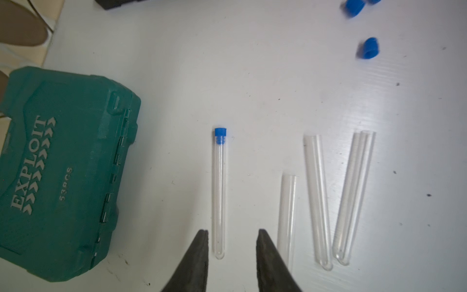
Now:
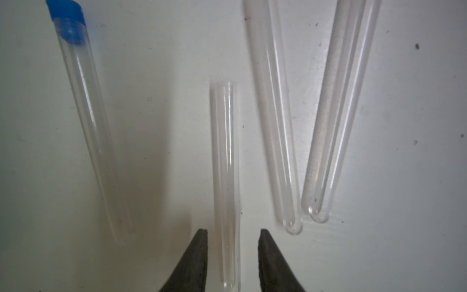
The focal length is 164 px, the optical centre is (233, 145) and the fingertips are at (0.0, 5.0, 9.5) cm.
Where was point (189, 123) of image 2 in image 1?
[268, 191]
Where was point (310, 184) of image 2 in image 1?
[337, 239]
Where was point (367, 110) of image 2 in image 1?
[370, 200]
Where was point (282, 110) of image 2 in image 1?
[322, 193]
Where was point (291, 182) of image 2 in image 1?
[326, 235]
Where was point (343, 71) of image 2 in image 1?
[355, 178]
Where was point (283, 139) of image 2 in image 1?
[322, 209]
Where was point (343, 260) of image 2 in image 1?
out of view
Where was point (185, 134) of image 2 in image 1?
[266, 197]
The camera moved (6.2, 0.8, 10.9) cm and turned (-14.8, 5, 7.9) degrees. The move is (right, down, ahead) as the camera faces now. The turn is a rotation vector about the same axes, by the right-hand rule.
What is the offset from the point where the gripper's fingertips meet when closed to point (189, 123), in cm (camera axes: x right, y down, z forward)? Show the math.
Match in image 1: (268, 191)
Lens distortion: small
Corrected for the turn = (268, 191) rotated by (14.8, -5, -7.9) degrees = (255, 143)
Parallax in x = 255 − 189 = 66 px
Pixels from centre = 255 − 233 = 22 px
Depth = (focal length × move right − pixels from centre × move ahead) / parallax = (164 × 6.2 − 22 × 10.9) / 66 = (1016.8 − 239.8) / 66 = 777 / 66 = 11.8 cm
Right of the camera = (x − centre x) × depth / focal length = (189 − 233) × 11.8 / 164 = -3.2 cm
Down from the camera = (y − centre y) × depth / focal length = (123 − 145) × 11.8 / 164 = -1.6 cm
Offset = (right, down, depth) − fingertips = (-3.2, -1.6, 11.8) − (0.0, 5.0, 9.5) = (-3.2, -6.6, 2.3) cm
Between the fingers? no
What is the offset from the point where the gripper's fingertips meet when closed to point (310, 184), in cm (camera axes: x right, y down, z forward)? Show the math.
Match in image 1: (337, 239)
Lens distortion: small, but non-square pixels can throw off triangulation
Depth by eye ≈ 11.6 cm
Right of the camera ≈ 5.5 cm
Down from the camera ≈ 2.6 cm
Offset = (right, down, depth) − fingertips = (5.5, 2.6, 11.6) − (0.0, 5.0, 9.5) = (5.5, -2.4, 2.1) cm
Between the fingers? no
